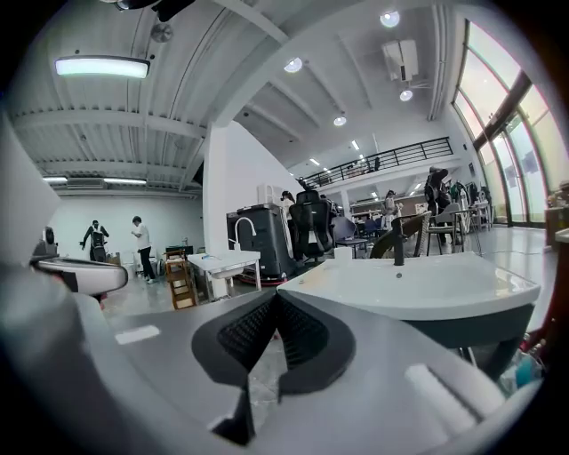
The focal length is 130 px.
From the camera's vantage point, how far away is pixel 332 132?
5752mm

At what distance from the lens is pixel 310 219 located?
1.67 m

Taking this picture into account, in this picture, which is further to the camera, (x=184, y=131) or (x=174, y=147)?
(x=174, y=147)

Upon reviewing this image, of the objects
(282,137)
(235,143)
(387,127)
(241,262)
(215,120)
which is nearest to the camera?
(241,262)

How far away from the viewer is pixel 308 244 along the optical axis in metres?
1.67

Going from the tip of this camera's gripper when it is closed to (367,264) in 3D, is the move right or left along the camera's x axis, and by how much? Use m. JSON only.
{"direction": "right", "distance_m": 0.383}

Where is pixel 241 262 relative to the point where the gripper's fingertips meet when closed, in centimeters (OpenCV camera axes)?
(-30.2, 23.2, 89.2)

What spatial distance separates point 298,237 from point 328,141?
6.47 m

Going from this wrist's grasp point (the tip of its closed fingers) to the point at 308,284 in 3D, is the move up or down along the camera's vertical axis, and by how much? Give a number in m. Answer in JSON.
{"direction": "down", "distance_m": 0.138}

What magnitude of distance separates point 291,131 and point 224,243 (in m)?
6.99

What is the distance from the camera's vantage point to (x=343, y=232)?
2051 mm

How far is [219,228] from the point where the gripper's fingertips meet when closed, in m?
1.65

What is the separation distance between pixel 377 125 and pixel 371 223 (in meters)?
4.45

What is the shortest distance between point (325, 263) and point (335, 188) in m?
6.19

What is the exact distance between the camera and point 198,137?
6.071ft

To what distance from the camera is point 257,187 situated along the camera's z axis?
127.26 inches

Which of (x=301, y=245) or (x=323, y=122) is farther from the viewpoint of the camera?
(x=323, y=122)

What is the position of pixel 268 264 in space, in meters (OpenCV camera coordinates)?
(-0.150, 0.466, 1.582)

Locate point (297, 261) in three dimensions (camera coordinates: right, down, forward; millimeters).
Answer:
(257, 580, 2115)

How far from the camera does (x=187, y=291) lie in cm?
187.7

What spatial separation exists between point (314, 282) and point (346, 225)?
6.355ft

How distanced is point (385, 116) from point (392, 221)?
726.3cm

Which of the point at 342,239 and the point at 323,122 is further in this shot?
the point at 323,122

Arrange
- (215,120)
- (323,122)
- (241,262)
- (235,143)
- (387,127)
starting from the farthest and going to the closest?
(323,122) → (387,127) → (235,143) → (215,120) → (241,262)

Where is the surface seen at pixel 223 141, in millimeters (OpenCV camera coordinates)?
(-842, -1227, 1695)

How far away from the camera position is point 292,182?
4.49 metres

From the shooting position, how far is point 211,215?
59.77 inches
